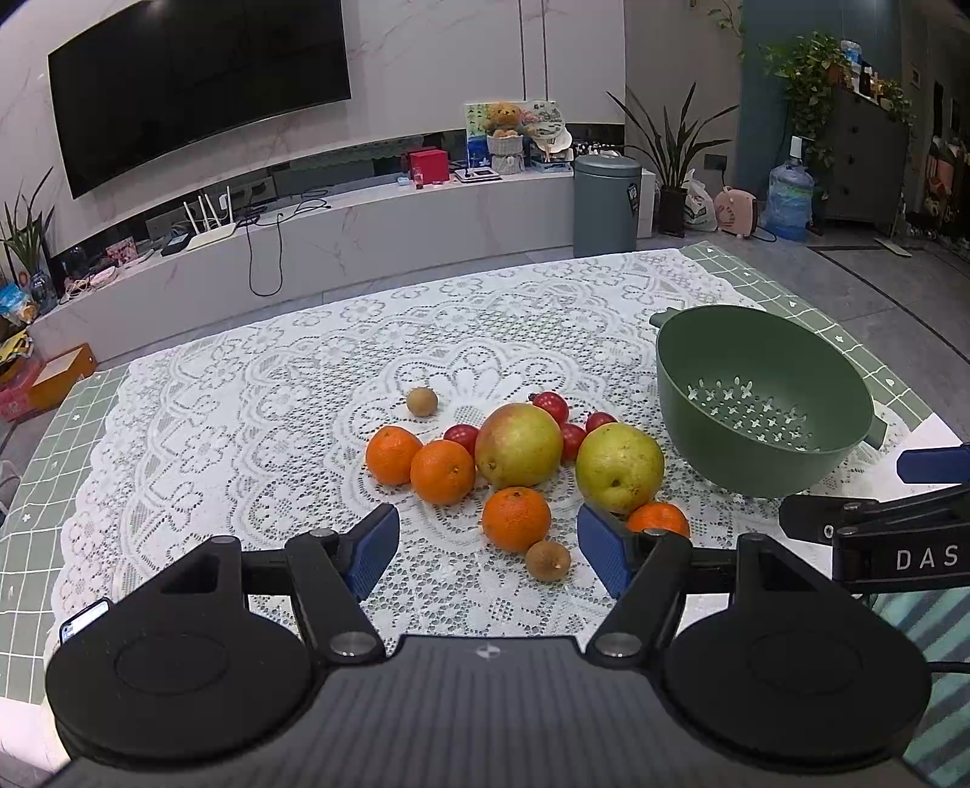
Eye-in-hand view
**Question:** Which border of the image, right or left, is nearer to the green colander at pixel x=762, y=406?
1) left
2) right
**Answer:** 2)

**Question:** Which side of the frame, right or left, is free of the green colander at pixel x=762, y=406?
1) left
2) right
**Answer:** 1)

